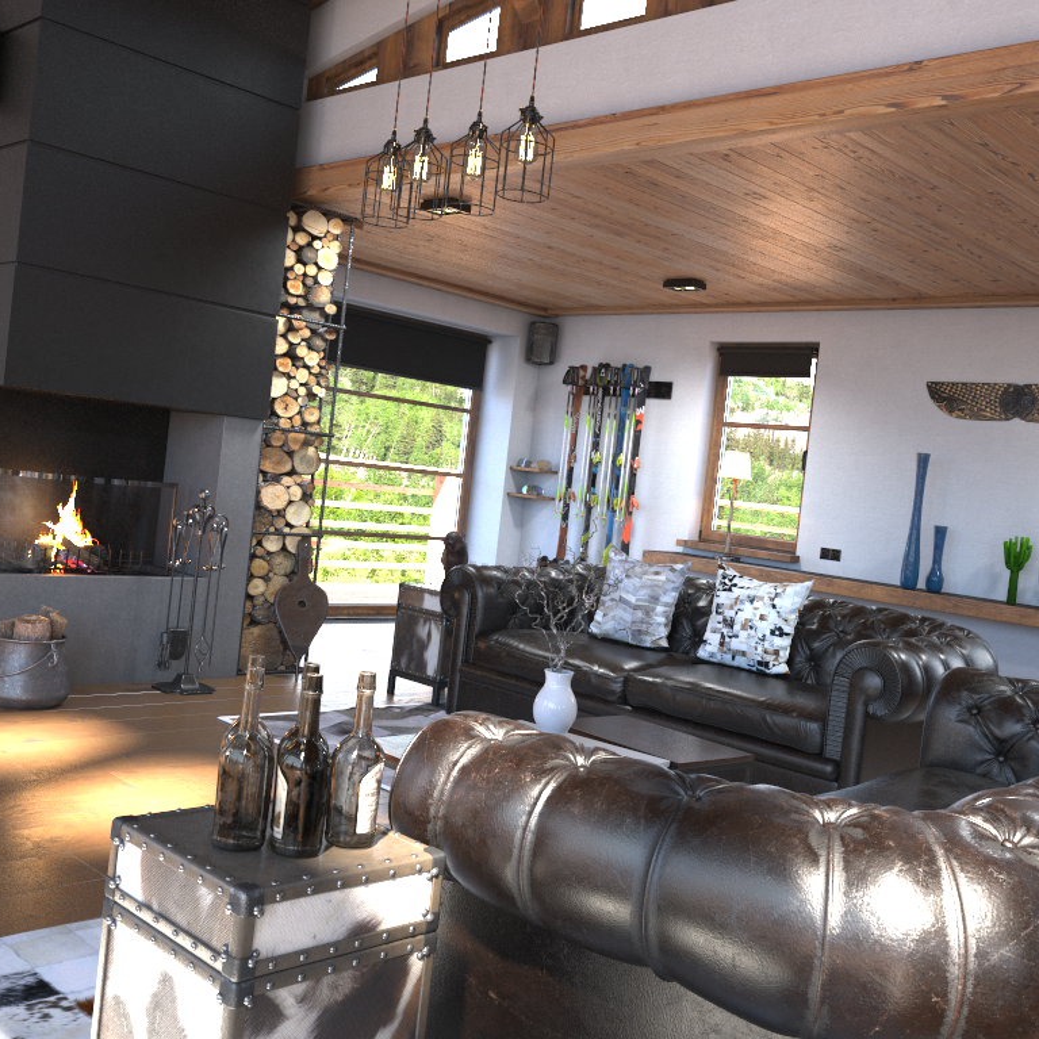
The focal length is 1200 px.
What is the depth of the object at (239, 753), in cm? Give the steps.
Opposite edges: (256, 655), (239, 850)
Physical span ≈ 31.5 cm
Span in the image = sqrt((256 - 239)^2 + (850 - 655)^2) = 196 px
Distance from the camera = focal length * physical span / span in the image = 1200 * 31.5 / 196 = 192.9 cm
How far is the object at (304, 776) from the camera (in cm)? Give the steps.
Opposite edges: (307, 672), (296, 857)
Physical span ≈ 29.7 cm
Span in the image = sqrt((307 - 296)^2 + (857 - 672)^2) = 185 px
Distance from the camera = focal length * physical span / span in the image = 1200 * 29.7 / 185 = 192.6 cm
